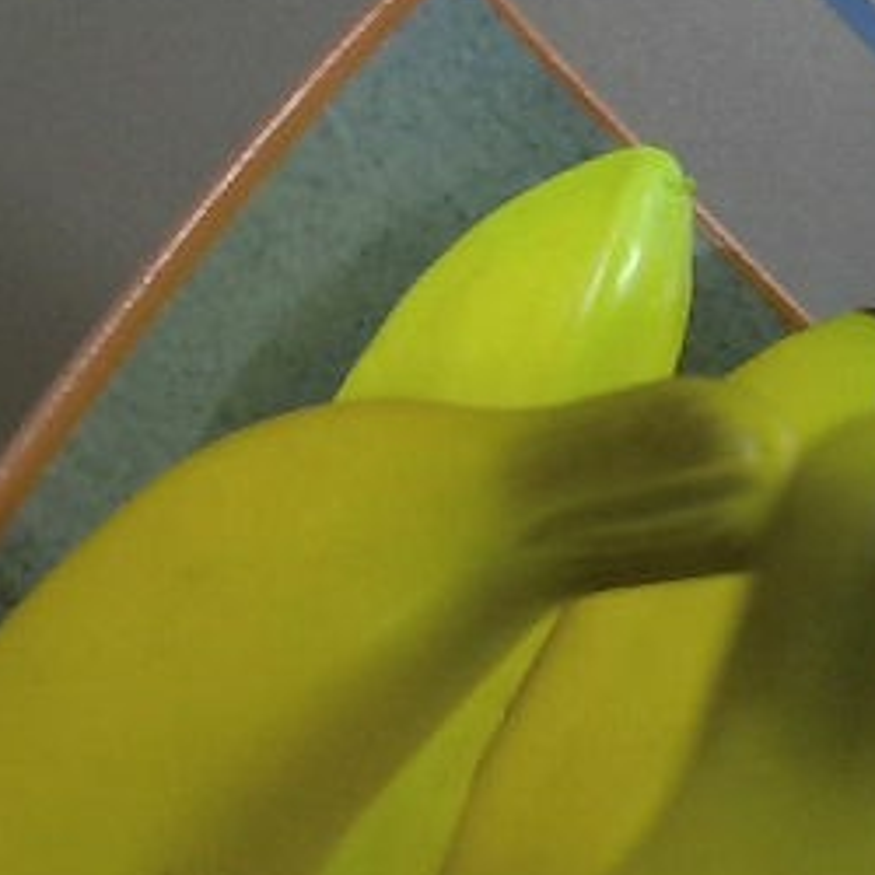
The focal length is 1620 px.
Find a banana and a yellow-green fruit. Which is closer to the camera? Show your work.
Banana: pixel (190, 708), depth ≈ 11.7 cm
Yellow-green fruit: pixel (586, 754), depth ≈ 15.2 cm
Comparison: 11.7 < 15.2
Closer to the camera: banana
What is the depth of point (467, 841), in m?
0.15
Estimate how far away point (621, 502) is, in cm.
11.8
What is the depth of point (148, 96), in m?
0.26
